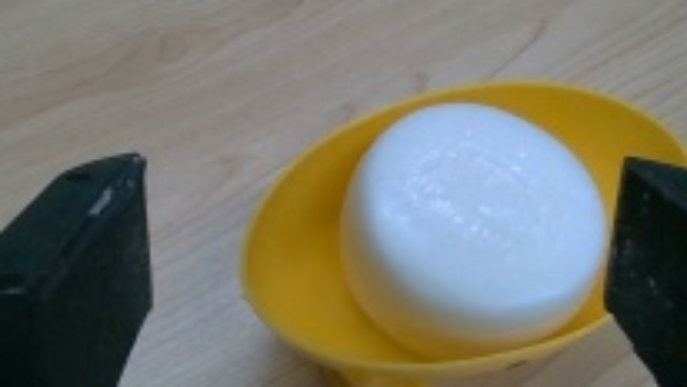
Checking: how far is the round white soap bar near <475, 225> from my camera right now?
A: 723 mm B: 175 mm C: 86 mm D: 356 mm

B

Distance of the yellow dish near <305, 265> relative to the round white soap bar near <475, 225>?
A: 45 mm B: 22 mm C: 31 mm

A

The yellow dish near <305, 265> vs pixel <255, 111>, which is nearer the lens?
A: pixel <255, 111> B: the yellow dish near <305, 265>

B

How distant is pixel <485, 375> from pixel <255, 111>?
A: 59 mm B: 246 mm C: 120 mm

C

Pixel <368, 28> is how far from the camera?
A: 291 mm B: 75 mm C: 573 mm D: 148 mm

A

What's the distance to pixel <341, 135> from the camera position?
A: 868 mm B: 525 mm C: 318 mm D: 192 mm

D

